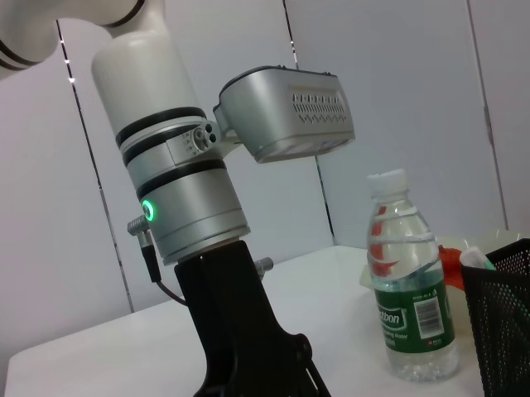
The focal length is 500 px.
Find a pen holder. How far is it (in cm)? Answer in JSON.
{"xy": [498, 295], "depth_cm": 33.3}
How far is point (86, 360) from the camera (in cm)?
67.0
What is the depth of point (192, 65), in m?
0.893
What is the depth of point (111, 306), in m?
0.862
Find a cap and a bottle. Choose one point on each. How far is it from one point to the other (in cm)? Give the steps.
Cap: pixel (391, 182), depth ≈ 41.4 cm
Bottle: pixel (403, 256), depth ≈ 41.1 cm
Offset in the image plane ≈ 6.2 cm
Depth offset = 41.4 - 41.1 = 0.3 cm
Distance = √(offset in the image plane² + depth offset²) = √(6.2² + 0.3²) = 6.2 cm
